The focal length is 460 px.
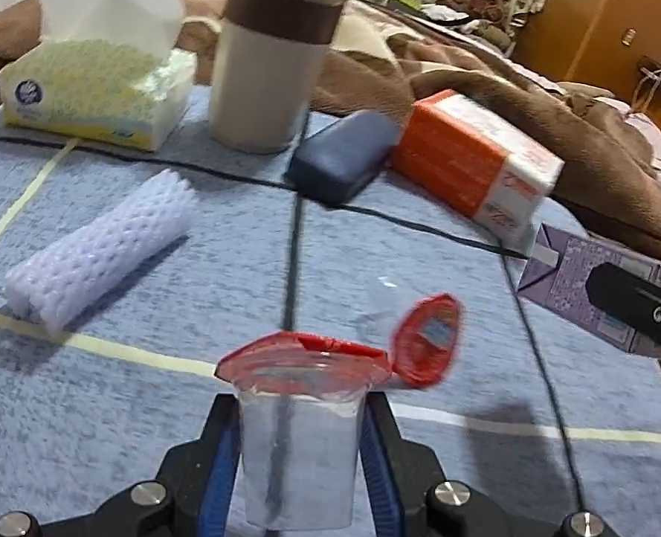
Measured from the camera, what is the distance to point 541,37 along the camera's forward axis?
203.1cm

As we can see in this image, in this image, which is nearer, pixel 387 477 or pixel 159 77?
pixel 387 477

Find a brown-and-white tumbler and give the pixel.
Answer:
(271,59)

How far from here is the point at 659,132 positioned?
4.668 ft

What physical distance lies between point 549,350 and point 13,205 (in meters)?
0.343

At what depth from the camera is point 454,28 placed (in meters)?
2.076

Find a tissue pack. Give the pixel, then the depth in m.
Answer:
[97, 90], 0.261 m

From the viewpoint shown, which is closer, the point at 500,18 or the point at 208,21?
the point at 208,21

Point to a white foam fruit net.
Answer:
(102, 245)

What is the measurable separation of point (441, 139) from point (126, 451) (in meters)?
0.311

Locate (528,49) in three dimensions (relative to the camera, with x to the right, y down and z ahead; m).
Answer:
(1.108, -1.214, 2.164)

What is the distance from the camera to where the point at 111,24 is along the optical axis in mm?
266

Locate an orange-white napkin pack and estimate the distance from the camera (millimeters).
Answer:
(475, 164), 345 millimeters

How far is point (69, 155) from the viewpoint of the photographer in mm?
265

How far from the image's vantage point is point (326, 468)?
0.367ft

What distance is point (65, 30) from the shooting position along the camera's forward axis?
0.266 m

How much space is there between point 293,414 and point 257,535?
0.069m

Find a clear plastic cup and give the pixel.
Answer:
(296, 446)

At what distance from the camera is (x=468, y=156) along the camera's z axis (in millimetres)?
344

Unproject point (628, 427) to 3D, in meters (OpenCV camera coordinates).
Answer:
(0.200, 0.101, 0.243)

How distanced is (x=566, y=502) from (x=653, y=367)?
0.194 metres

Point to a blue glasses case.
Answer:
[342, 156]
